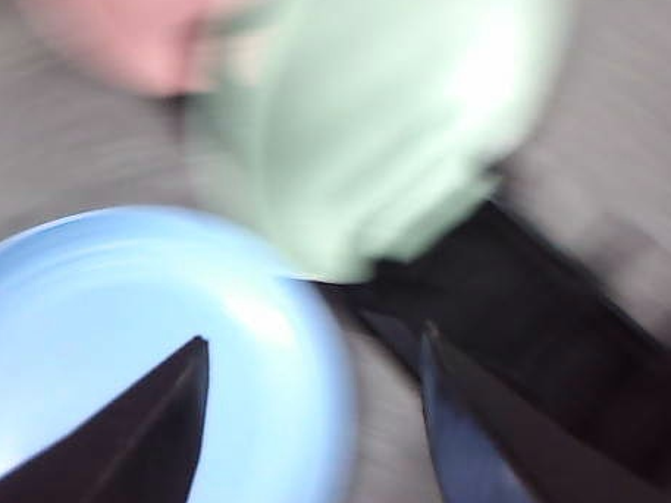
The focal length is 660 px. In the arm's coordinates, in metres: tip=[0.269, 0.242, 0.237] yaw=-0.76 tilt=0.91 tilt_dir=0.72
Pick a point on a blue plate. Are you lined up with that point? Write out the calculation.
Blue plate: pixel (69, 310)
Going straight down, the gripper lands at: (257, 494)
Offset right in the image: about -0.096 m
Offset up in the image: about 0.079 m
Image right, in the arm's axes = (cos(yaw), sin(yaw)) = (cos(-0.76), sin(-0.76)) = (0.725, -0.689)
Image up, in the arm's axes = (-sin(yaw), cos(yaw)) = (0.689, 0.725)
Move = offset right * image right + offset up * image up = -0.096 * (0.725, -0.689) + 0.079 * (0.689, 0.725) = (-0.015, 0.123) m
Goal = tip + move = (0.269, 0.242) + (-0.015, 0.123) = (0.254, 0.365) m
Length of the move = sqrt((-0.015)^2 + 0.123^2) = 0.124 m
Lined up (within 0.02 m)? 0.124 >= 0.02, so no
